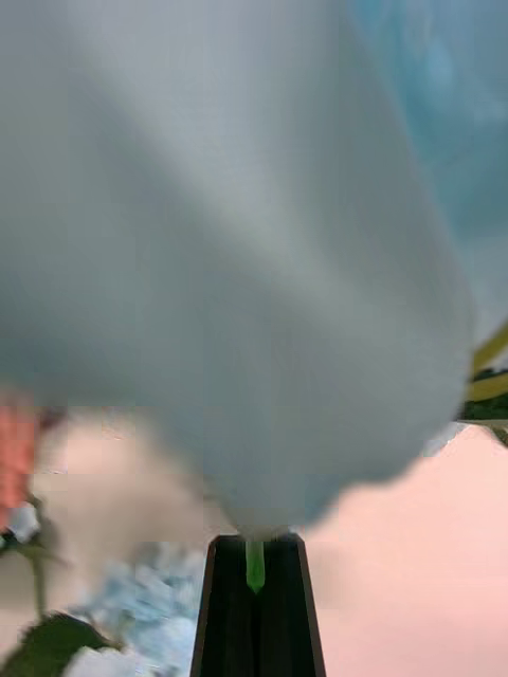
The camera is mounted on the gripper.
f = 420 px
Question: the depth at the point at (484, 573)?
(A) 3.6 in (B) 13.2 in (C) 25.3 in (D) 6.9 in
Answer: (B)

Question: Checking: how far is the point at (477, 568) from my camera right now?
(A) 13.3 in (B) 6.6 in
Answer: (A)

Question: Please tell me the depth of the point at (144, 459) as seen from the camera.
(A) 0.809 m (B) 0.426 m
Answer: (B)

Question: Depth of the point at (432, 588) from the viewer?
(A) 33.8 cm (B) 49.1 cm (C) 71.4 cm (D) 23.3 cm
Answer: (A)

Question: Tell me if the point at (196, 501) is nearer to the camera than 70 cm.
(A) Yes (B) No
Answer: (A)

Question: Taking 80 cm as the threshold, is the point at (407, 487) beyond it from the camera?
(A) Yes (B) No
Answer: (B)

